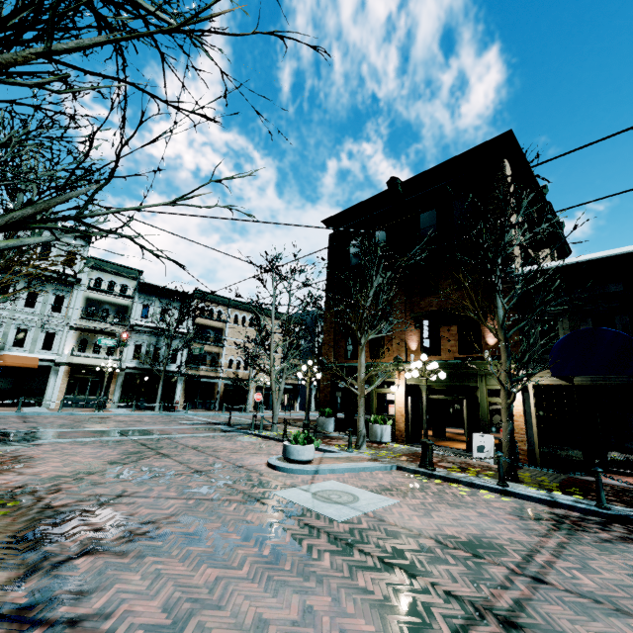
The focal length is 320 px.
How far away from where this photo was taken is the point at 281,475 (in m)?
8.80

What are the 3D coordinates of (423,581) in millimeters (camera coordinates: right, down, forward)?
(1368, 3373, 4035)

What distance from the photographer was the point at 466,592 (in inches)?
151

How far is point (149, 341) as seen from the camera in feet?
94.2

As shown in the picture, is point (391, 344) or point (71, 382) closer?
point (391, 344)

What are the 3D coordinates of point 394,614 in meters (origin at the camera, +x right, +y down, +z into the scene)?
(0.83, 3.18, 3.37)

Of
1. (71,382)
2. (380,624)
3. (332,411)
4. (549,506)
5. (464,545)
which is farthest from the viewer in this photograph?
(71,382)

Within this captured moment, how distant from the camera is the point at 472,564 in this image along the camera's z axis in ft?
14.9

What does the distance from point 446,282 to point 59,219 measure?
1567cm

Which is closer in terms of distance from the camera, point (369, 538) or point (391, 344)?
point (369, 538)

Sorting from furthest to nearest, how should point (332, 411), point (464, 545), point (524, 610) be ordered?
1. point (332, 411)
2. point (464, 545)
3. point (524, 610)

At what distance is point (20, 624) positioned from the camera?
9.57ft

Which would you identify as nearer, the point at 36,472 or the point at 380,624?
the point at 380,624

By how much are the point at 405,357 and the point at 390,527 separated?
426 inches

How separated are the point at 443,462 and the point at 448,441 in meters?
6.56

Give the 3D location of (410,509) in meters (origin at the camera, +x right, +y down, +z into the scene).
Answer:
(1.99, 4.06, 6.65)

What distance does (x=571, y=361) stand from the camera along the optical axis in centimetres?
845

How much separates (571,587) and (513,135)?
16404 millimetres

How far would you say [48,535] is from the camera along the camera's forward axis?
461 cm

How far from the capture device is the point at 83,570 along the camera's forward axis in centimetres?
382

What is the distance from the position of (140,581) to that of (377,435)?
12726mm

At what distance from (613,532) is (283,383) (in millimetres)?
14138

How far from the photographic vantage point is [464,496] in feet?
25.9
